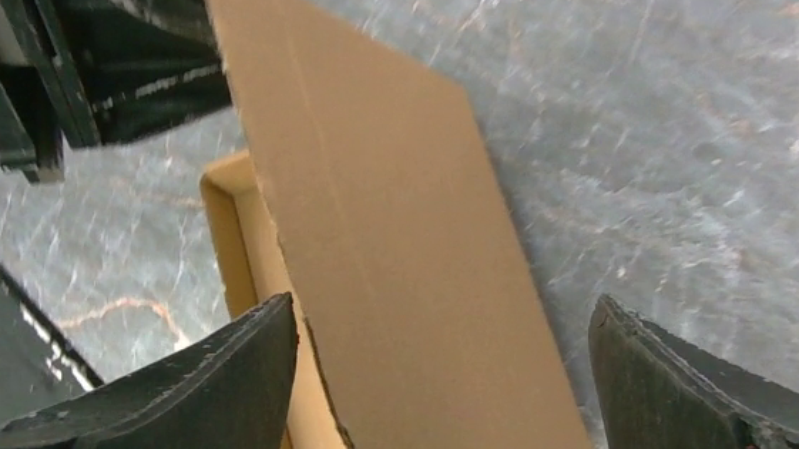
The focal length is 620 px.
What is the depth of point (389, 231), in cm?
19.4
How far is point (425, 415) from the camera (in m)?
0.173
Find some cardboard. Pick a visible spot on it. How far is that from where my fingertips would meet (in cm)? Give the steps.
Where the fingertips would meet: pixel (441, 306), depth ≈ 15.0 cm
Cardboard: pixel (361, 214), depth ≈ 18.1 cm
Forward = object depth − fingertip depth = 18.1 − 15.0 = 3.1 cm
Right of the fingertips ≈ -2.4 cm
Down from the fingertips ≈ -2.3 cm
Total distance = √(forward² + right² + down²) = √(3.1² + (-2.4)² + (-2.3)²) = 4.5 cm
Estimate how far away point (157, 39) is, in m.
0.197
